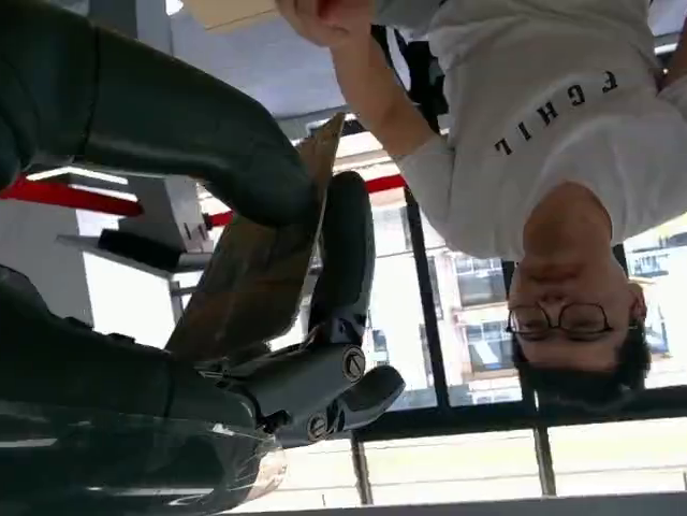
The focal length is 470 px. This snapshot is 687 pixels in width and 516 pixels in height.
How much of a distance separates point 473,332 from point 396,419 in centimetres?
93.0

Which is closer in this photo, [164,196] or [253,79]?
[164,196]

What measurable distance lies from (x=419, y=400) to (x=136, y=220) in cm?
294.9

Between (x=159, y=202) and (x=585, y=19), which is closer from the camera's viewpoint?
(x=585, y=19)

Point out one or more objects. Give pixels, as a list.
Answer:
- card (260, 259)

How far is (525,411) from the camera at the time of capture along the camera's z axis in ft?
11.432

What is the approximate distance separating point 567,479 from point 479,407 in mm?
835

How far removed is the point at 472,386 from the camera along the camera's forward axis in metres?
3.524

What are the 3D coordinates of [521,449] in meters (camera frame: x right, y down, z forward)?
(1.333, 1.445, 3.549)

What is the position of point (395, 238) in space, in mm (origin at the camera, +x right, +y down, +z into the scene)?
(378, -147, 3463)

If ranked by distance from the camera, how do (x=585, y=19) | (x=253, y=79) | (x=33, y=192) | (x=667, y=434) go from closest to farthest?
1. (x=585, y=19)
2. (x=33, y=192)
3. (x=253, y=79)
4. (x=667, y=434)

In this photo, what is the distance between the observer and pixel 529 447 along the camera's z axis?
11.590ft

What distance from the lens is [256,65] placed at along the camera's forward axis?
233.4 cm

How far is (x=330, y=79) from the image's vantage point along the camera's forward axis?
104.52 inches

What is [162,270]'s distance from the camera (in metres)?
1.057

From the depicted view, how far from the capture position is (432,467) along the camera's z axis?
3.701 m

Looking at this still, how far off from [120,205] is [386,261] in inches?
99.72

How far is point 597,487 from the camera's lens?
3487 mm
